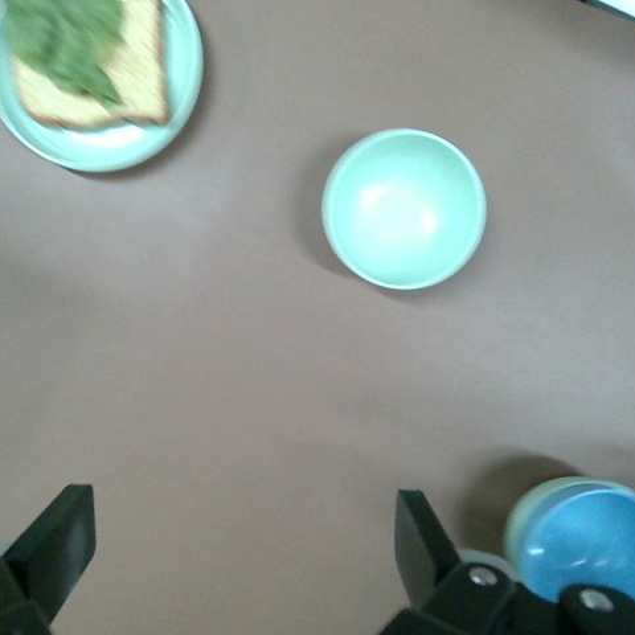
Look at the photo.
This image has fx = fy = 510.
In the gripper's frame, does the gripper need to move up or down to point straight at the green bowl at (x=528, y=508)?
It's down in the gripper's frame.
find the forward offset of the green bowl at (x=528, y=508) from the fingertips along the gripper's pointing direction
28.1 cm forward.
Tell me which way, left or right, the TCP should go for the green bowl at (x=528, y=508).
Right, judging by the image.
